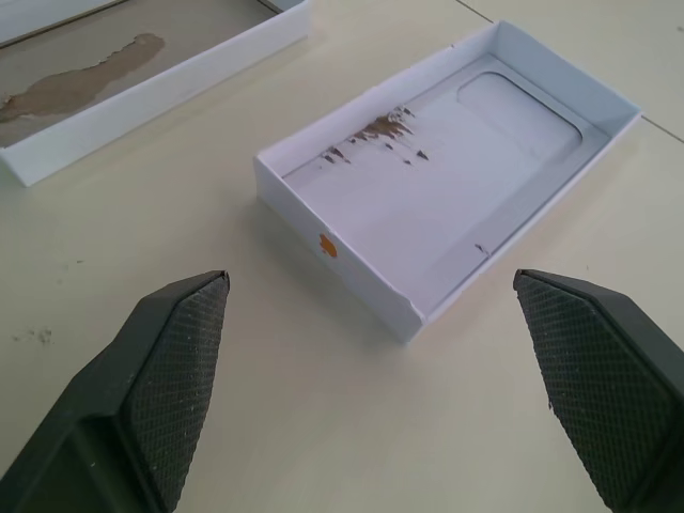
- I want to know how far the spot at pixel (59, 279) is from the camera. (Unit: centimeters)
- 17.7 cm
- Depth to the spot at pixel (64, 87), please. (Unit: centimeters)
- 23.2 cm
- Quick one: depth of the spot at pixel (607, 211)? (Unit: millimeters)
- 237 mm
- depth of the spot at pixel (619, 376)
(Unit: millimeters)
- 67 mm
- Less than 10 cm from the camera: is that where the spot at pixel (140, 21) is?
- no
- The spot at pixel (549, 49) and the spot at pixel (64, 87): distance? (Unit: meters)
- 0.290 m
